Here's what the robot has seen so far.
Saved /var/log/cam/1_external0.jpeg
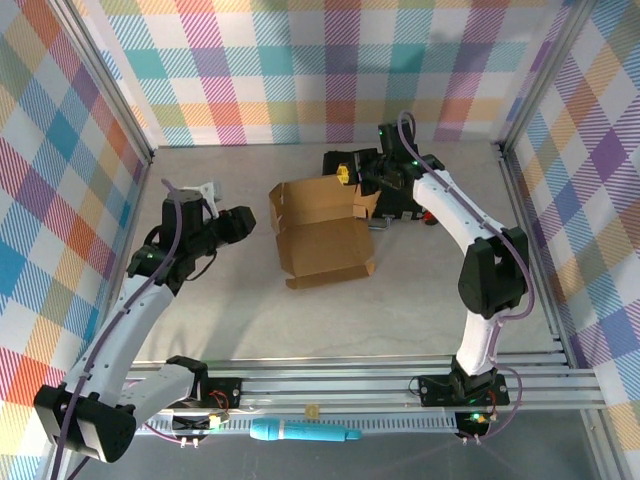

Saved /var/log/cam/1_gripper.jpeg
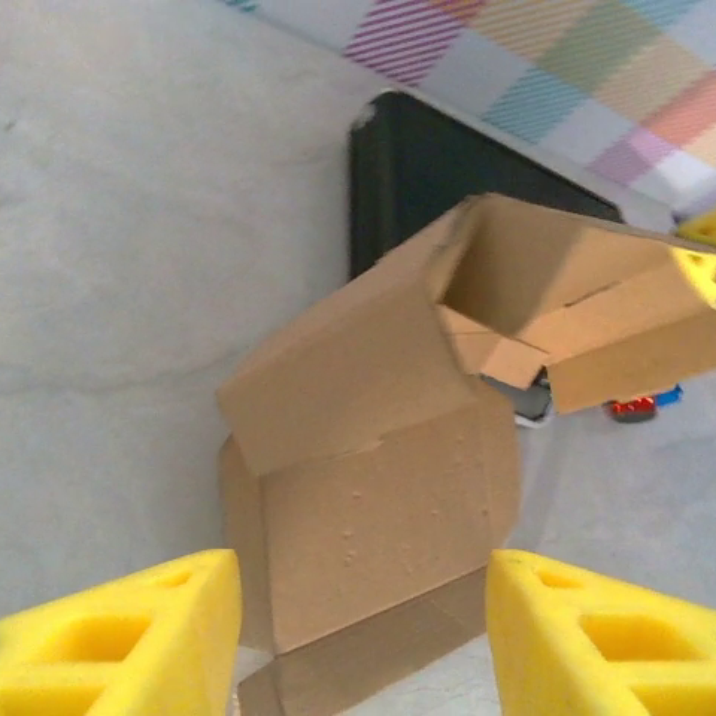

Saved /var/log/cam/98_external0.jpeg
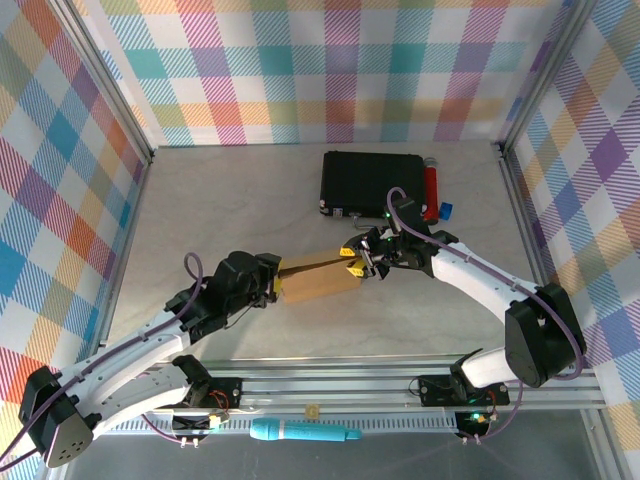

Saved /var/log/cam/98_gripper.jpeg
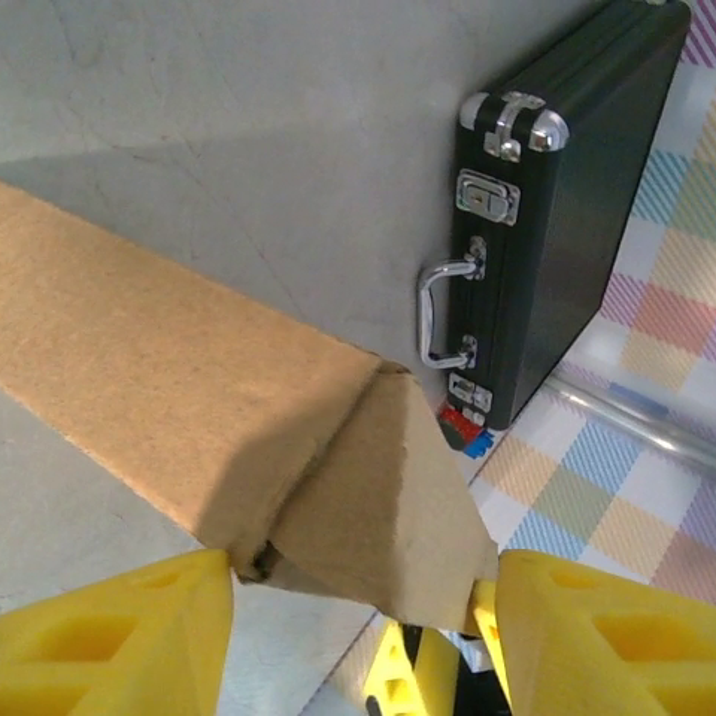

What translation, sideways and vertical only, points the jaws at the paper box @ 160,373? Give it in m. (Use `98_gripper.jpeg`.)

left: 0.038 m, up: 0.022 m

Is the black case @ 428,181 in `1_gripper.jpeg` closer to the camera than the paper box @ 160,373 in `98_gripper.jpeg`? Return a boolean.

false

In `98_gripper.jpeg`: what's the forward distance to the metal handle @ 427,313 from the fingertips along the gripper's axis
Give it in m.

0.320 m

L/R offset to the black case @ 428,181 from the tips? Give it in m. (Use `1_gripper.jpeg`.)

right: 0.052 m

